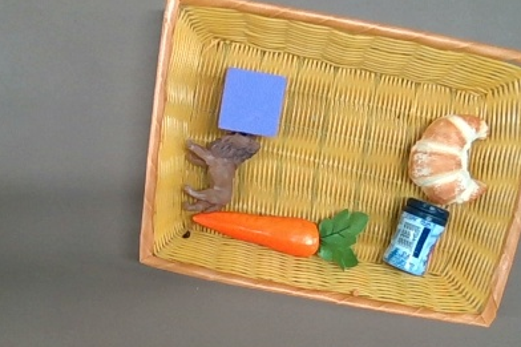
**Question:** Which item is bigger in physical size, the purple block at (x=253, y=95) or the yellow basket at (x=368, y=84)?
**Answer:** yellow basket

**Question:** Which horizontal direction does the bread roll take toward the purple block at (x=253, y=95) in this image, right or left?
**Answer:** left

**Question:** If the robot picked up the bread roll, which horizontal direction would it need to carry it to reach the brown toy animal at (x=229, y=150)?
**Answer:** left

**Question:** To bring the purple block at (x=253, y=95) to the yellow basket at (x=368, y=84), is the motion to the right or to the left in the image?
**Answer:** right

**Question:** Take the brown toy animal as the reference point: in the frame, is the yellow basket at (x=368, y=84) up or down from it?
**Answer:** up

**Question:** Does the brown toy animal need to move down or up in the image so that it reaches the purple block at (x=253, y=95)?
**Answer:** up

